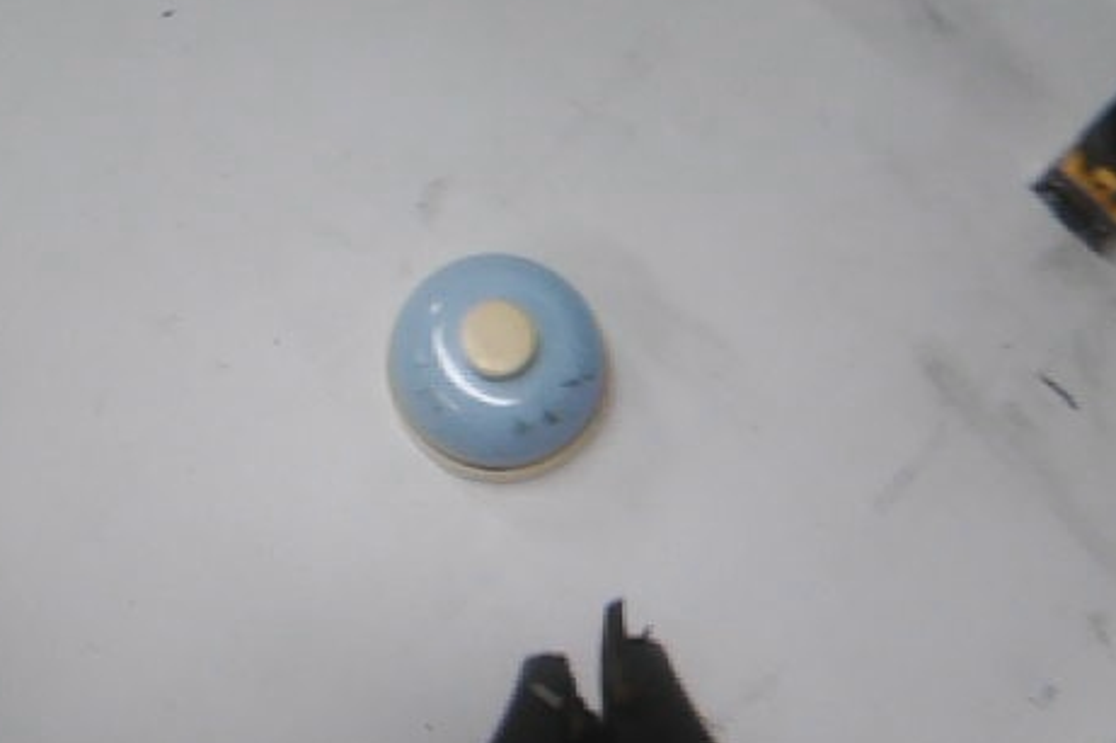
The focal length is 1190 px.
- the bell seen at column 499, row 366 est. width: 5.6 centimetres
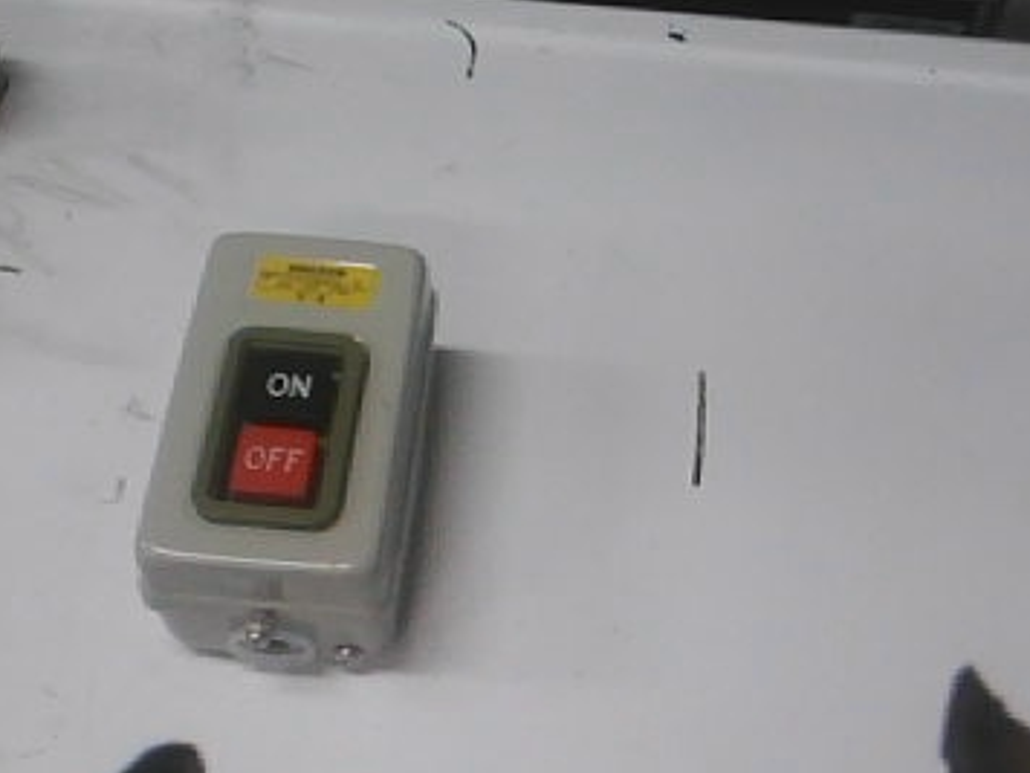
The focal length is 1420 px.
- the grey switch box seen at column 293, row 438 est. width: 6.1 centimetres
